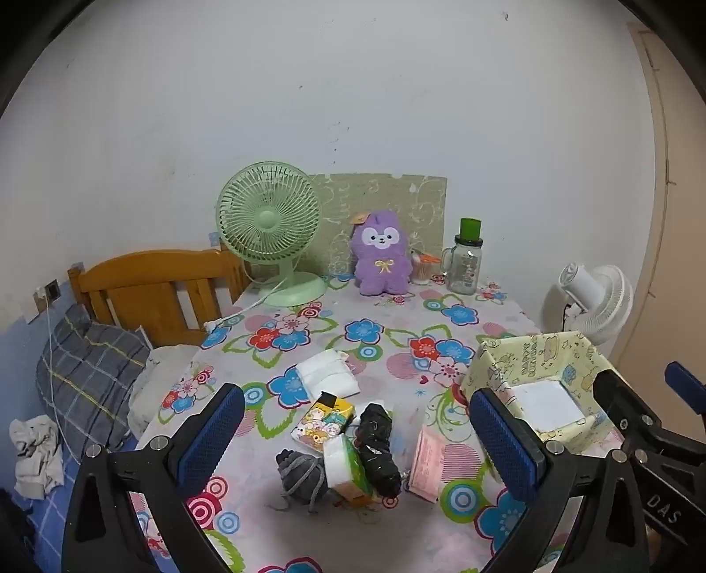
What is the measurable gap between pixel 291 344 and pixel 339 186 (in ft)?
1.416

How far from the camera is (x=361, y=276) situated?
643mm

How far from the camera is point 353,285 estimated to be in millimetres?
705

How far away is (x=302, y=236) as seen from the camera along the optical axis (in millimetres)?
526

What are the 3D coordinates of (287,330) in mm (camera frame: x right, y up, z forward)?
(-136, -44, 524)

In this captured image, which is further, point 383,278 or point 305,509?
point 383,278

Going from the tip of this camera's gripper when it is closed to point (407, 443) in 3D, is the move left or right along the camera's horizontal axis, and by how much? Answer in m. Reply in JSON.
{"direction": "right", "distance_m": 0.063}

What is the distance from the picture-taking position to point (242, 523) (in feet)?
0.643

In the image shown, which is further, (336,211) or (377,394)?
(336,211)

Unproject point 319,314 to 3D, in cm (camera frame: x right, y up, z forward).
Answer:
(-7.8, -1.5, 57.7)

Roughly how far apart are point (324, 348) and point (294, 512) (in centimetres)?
29.0

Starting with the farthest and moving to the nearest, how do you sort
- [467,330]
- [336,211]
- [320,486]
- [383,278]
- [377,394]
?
[336,211] → [383,278] → [467,330] → [377,394] → [320,486]

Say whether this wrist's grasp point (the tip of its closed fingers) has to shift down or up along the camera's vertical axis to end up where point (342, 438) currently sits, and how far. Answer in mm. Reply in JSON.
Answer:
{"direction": "down", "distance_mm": 87}

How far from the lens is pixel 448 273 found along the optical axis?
66.0cm

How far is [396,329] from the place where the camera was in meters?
0.521

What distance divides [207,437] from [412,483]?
23.2 cm

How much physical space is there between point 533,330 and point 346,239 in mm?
530

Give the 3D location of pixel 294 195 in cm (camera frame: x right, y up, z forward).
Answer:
(-11.7, 21.3, 47.4)

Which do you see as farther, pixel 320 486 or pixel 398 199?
pixel 398 199

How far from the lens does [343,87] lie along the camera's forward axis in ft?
1.721

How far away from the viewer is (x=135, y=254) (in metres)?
0.676

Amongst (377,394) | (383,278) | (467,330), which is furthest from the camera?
(383,278)

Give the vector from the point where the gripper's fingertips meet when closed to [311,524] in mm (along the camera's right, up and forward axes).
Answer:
(-45, -183, 75)

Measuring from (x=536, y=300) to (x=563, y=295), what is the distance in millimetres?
140

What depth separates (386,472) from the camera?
0.220m

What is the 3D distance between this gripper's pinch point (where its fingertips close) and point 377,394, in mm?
261

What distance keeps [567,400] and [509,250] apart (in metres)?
0.559
